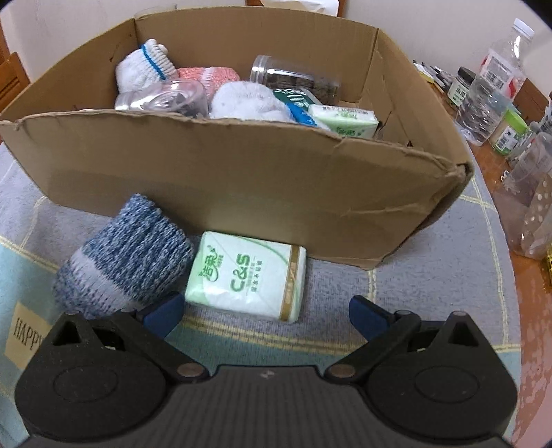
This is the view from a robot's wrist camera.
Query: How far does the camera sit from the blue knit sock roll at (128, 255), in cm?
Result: Roughly 11.6 cm from the viewpoint.
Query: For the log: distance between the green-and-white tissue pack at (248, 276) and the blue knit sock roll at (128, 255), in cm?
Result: About 6.6 cm apart.
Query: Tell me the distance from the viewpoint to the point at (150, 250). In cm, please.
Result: About 12.3 cm.
